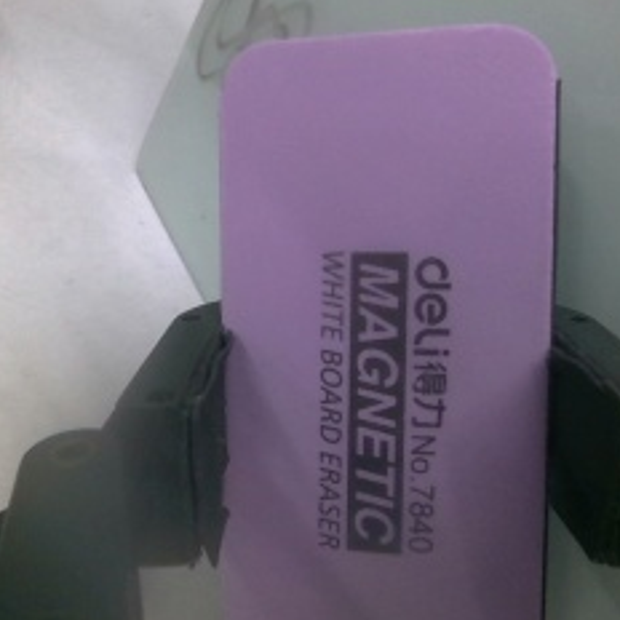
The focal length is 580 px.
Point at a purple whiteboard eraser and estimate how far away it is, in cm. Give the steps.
Location: (386, 145)
Edge pixels: (228, 328), (549, 328)
Apparent span = 549 - 228 = 321 px
True span ~ 4.4 cm
Depth = focal length * true span / apparent span = 580 * 4.4 / 321 = 8.0 cm
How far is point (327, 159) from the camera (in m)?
0.08
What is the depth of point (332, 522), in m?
0.08
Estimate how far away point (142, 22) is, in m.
0.27
